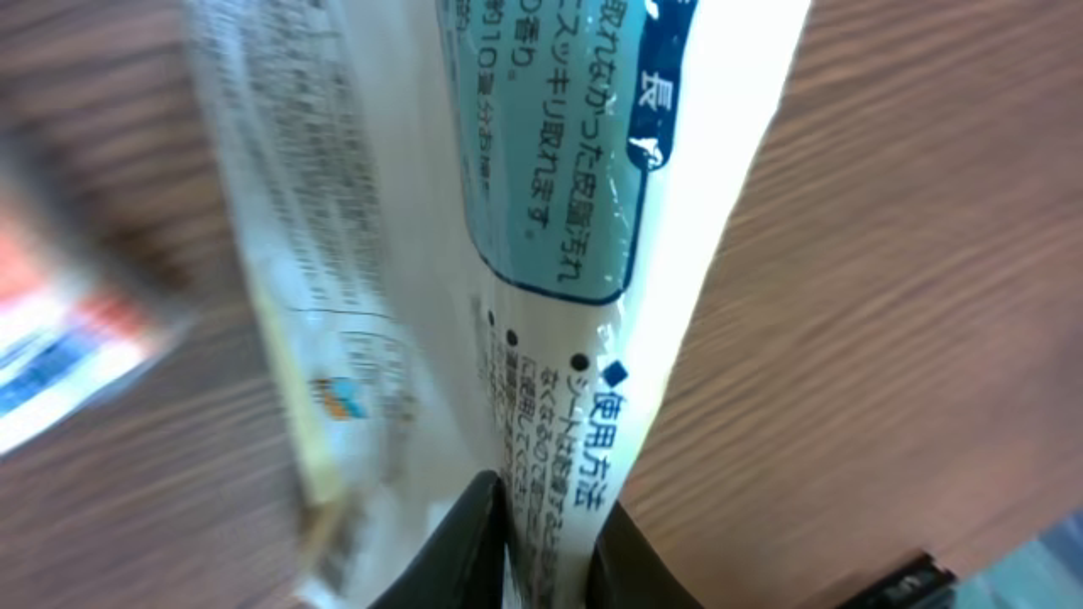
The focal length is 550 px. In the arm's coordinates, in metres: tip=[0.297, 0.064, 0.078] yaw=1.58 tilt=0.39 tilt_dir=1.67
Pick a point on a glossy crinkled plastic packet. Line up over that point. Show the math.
Glossy crinkled plastic packet: pixel (486, 151)
Where the gripper would land: (436, 321)
Gap right in the picture: about -0.007 m (measured in the arm's xy plane; from this camera angle, the point appears right of the landing spot)
Gap up in the picture: about 0.060 m
Picture right, in the arm's axes = (cos(yaw), sin(yaw)) = (cos(1.58), sin(1.58)) = (-0.009, 1.000)
Picture up, in the arm's axes = (-sin(yaw), cos(yaw)) = (-1.000, -0.009)
Move = gap right * picture right + gap up * picture up = -0.007 * (-0.009, 1.000) + 0.060 * (-1.000, -0.009) = (-0.060, -0.008) m
New position = tip + move = (0.297, 0.064) + (-0.060, -0.008) = (0.237, 0.056) m
Distance to move = sqrt((-0.060)^2 + (-0.008)^2) = 0.061 m
Lined up to begin with (within 0.02 m)? 0.061 >= 0.02, so no
